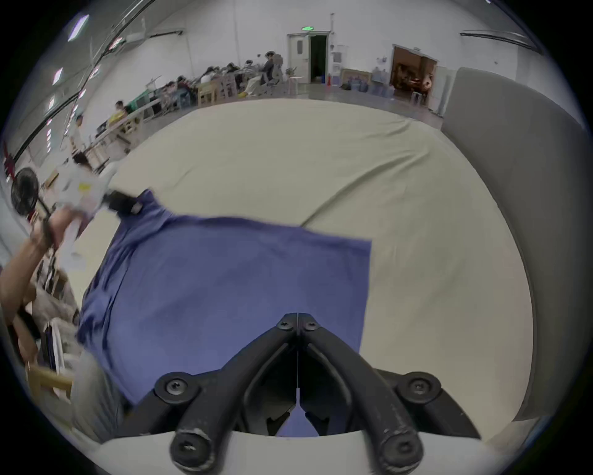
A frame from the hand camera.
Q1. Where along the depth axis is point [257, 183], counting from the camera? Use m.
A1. 0.388

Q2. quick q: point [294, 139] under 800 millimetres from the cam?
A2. yes

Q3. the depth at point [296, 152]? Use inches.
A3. 18.5

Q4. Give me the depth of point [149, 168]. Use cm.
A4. 52.2

